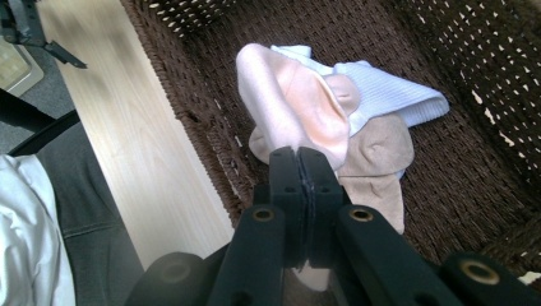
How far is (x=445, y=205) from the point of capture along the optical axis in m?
0.277

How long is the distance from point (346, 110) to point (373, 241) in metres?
0.236

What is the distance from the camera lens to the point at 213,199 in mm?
321

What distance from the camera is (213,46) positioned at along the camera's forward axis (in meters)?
0.348

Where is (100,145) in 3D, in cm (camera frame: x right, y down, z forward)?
(-22.0, -0.9, 35.7)

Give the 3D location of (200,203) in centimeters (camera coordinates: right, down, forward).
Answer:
(-8.0, 5.9, 32.3)

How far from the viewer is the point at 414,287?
4.9 centimetres

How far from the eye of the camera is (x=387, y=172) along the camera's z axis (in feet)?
0.865

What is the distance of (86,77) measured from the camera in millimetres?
377

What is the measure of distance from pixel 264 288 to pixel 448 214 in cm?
29.1

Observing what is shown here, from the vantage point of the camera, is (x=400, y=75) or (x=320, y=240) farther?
(x=400, y=75)

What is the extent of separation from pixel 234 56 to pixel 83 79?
0.215 meters

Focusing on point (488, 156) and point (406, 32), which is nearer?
point (488, 156)

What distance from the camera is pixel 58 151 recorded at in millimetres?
446

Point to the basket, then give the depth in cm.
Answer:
(461, 158), 28.1 cm

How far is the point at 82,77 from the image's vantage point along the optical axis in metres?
0.379

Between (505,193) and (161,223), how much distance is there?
0.367 metres

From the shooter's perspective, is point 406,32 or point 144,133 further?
point 144,133
